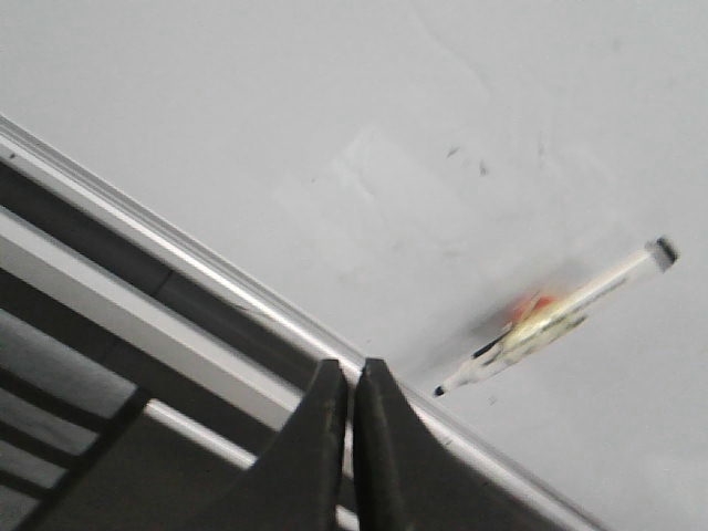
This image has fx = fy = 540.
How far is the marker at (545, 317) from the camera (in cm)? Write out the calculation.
Real size ≈ 14.0 cm
Opposite edges: (446, 378), (669, 242)
Apparent size = √((669 − 446)² + (378 − 242)²) = 261 px
Depth = focal length × real size ÷ apparent size = 540 × 14.0 ÷ 261 = 29.0 cm
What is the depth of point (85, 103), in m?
0.250
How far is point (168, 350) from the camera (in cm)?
30.8
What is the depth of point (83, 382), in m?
0.322
